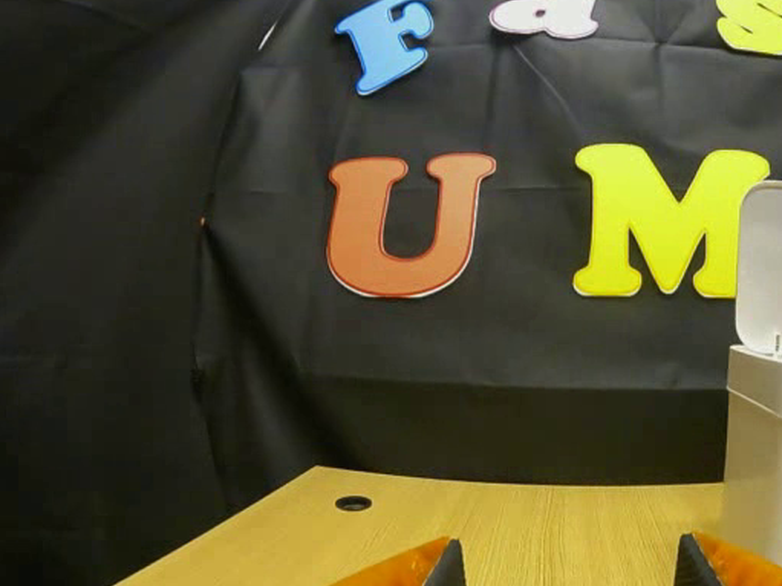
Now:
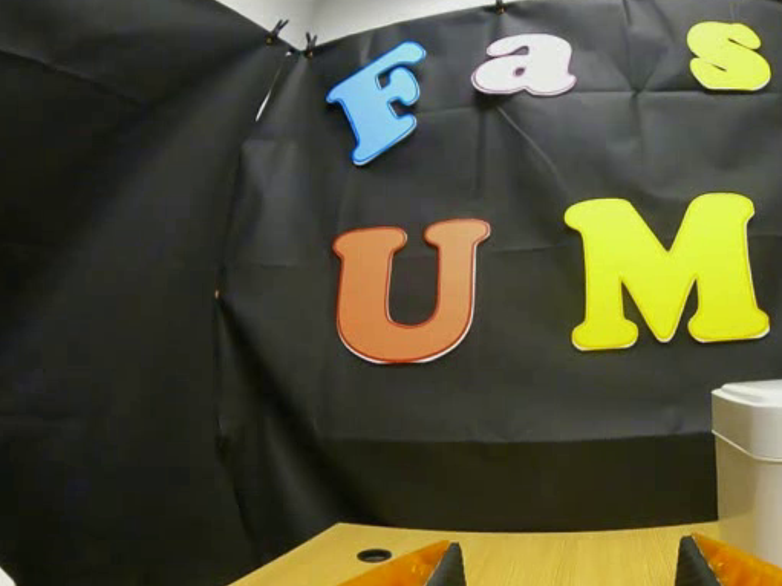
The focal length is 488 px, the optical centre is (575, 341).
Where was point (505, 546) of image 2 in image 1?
[490, 500]
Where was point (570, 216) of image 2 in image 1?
[580, 158]
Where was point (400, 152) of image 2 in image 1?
[407, 84]
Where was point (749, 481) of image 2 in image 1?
[769, 442]
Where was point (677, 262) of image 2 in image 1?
[687, 214]
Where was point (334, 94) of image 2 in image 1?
[343, 25]
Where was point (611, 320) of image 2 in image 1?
[615, 267]
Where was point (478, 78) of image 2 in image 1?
[496, 17]
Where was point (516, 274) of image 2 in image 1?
[520, 213]
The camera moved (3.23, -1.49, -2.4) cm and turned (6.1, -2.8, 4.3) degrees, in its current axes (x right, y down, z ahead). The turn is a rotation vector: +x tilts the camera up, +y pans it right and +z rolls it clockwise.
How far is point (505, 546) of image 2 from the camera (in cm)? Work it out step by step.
Match in image 1: (490, 500)
Lens distortion: too large to triangulate
Depth ≈ 61.5 cm
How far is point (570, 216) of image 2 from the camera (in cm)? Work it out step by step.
Match in image 1: (580, 158)
Lens distortion: too large to triangulate
Depth ≈ 77.0 cm
